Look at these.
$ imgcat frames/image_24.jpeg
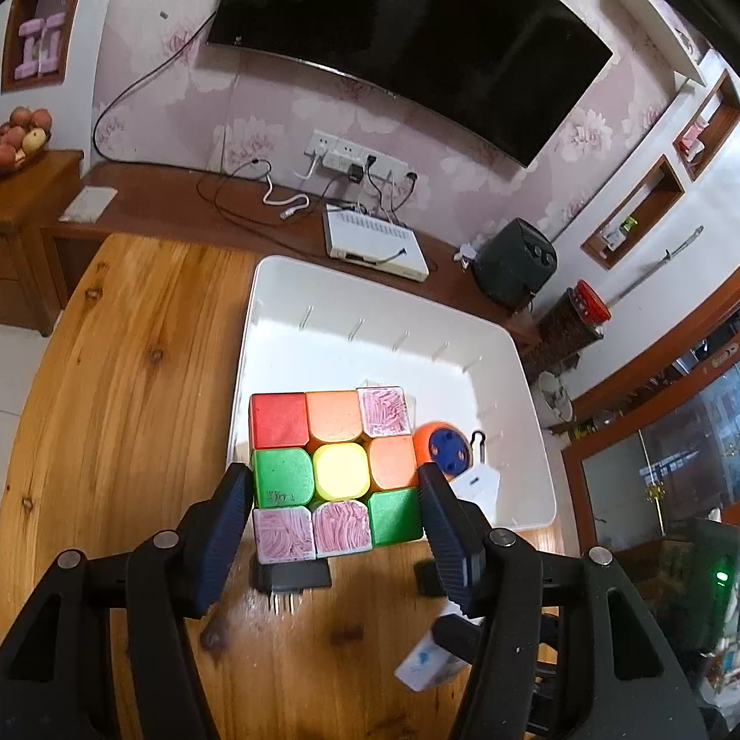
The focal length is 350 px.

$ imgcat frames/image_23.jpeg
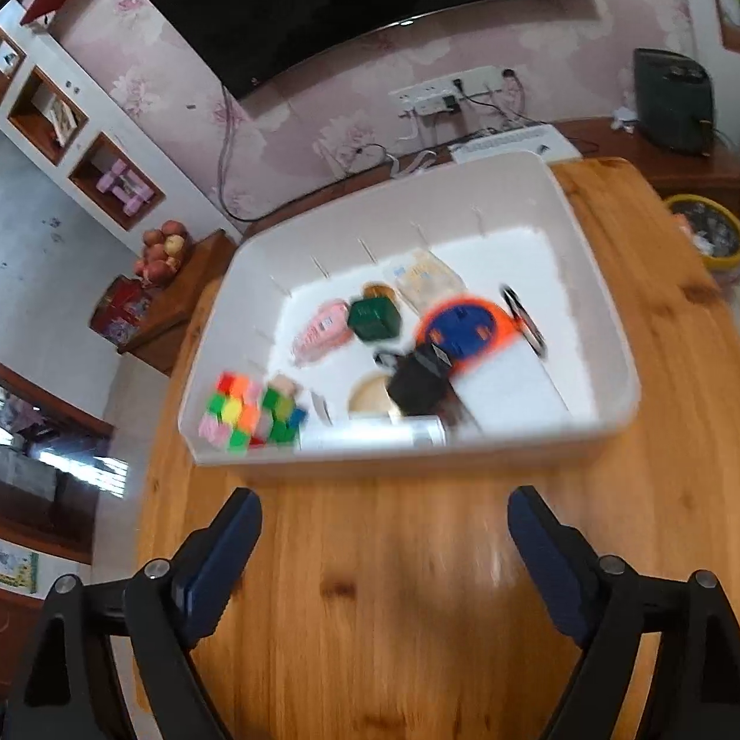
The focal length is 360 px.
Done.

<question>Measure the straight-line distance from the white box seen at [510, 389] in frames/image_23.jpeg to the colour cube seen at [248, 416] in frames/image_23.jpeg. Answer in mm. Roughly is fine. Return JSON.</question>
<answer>{"estimate_mm": 171}</answer>
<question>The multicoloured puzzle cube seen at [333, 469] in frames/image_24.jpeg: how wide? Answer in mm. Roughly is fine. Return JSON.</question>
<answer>{"estimate_mm": 51}</answer>
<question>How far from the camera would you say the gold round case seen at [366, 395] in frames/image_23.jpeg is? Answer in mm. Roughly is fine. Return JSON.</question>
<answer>{"estimate_mm": 278}</answer>
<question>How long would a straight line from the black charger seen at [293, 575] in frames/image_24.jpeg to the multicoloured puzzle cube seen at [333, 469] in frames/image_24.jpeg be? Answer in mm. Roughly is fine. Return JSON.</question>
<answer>{"estimate_mm": 177}</answer>
